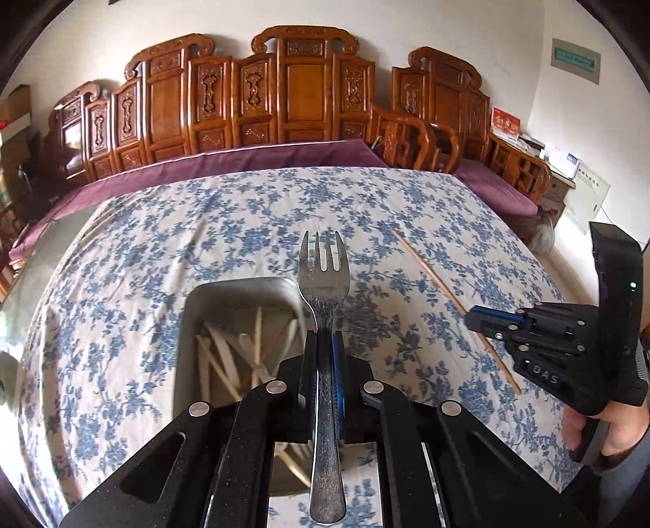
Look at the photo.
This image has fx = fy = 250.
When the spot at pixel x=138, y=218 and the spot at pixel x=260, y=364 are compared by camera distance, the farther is the spot at pixel x=138, y=218.
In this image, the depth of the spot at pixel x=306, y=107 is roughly 39 inches.
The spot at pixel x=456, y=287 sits 13 inches from the camera.
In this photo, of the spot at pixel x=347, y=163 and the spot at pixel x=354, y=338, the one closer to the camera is the spot at pixel x=354, y=338.
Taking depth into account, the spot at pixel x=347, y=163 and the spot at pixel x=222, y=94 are 28 inches apart.
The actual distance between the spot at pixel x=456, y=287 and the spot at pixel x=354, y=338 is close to 7 inches.
